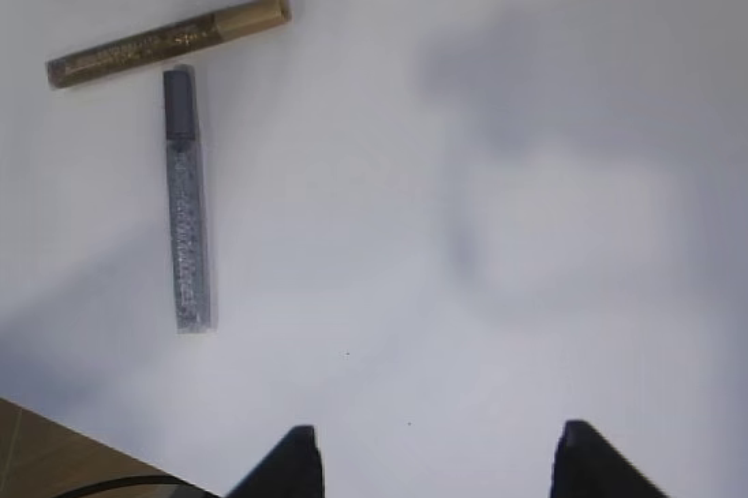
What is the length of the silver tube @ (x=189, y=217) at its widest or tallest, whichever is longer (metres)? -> 0.133 m
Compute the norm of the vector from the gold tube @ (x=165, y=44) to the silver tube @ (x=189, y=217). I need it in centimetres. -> 8.4 cm
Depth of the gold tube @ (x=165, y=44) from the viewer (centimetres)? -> 32.9 cm
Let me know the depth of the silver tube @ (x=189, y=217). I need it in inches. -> 13.4 in
